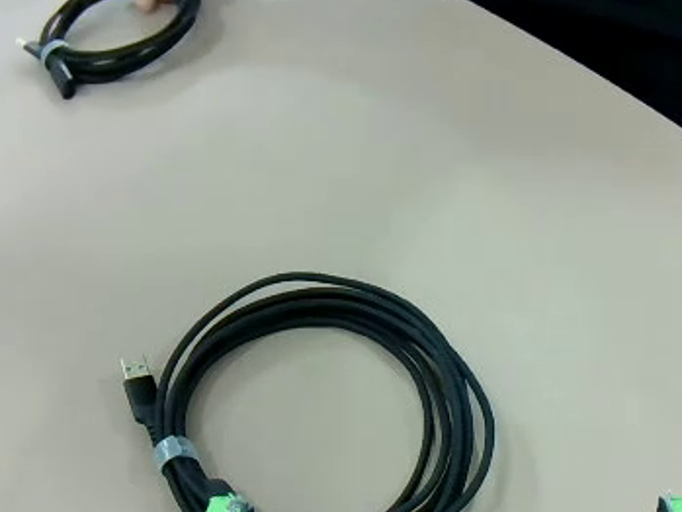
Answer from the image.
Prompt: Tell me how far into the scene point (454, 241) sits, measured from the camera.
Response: In camera coordinates, point (454, 241) has a depth of 39.2 cm.

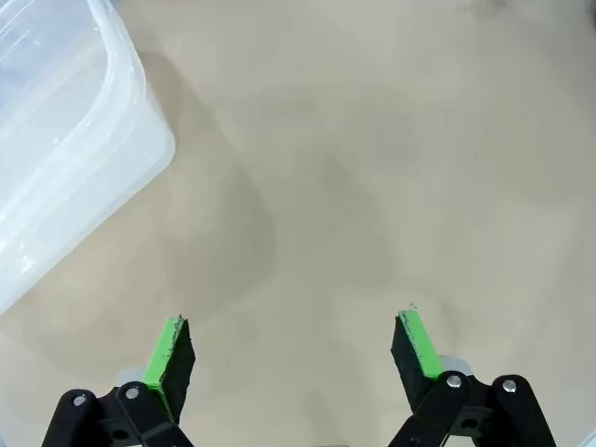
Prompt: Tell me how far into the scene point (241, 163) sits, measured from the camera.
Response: In camera coordinates, point (241, 163) has a depth of 25.3 cm.

